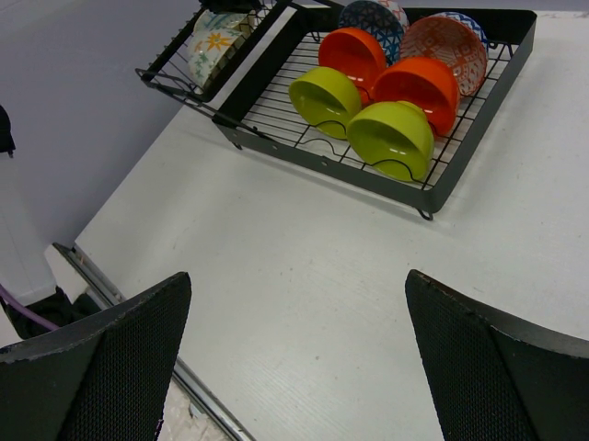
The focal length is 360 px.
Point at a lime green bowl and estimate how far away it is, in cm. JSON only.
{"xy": [328, 89], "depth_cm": 46.0}
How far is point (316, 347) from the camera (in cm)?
42.9
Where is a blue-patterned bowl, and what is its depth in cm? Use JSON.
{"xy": [379, 17], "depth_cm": 50.5}
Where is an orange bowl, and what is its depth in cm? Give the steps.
Position in the image: (421, 82)
Edge pixels: (386, 69), (457, 108)
Size in the image = √((457 - 386)² + (108 - 69)²) = 81 px
Real size ≈ 9.4 cm
Depth = focal length × real size / size in the image = 360 × 9.4 / 81 = 41.8 cm
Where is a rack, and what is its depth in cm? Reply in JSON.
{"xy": [259, 118], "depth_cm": 64.6}
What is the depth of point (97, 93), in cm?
71.4
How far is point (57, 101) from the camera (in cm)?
67.1
